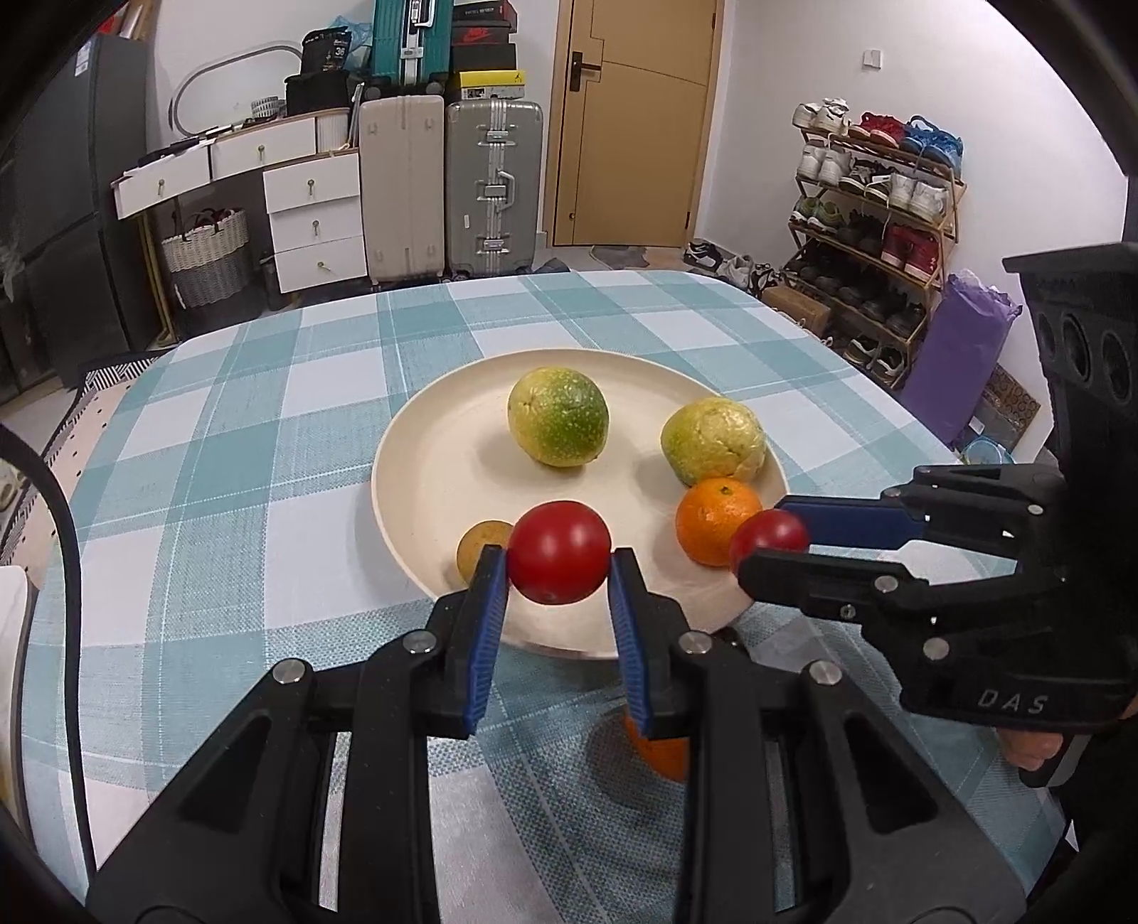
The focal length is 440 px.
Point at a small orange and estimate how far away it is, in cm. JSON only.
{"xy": [713, 508], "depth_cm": 16.9}
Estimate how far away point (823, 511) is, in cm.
13.6
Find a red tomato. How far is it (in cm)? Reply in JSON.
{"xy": [559, 550], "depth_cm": 11.2}
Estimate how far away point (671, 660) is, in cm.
7.7
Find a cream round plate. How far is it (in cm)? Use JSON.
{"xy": [448, 470], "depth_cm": 21.5}
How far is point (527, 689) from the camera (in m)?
0.14
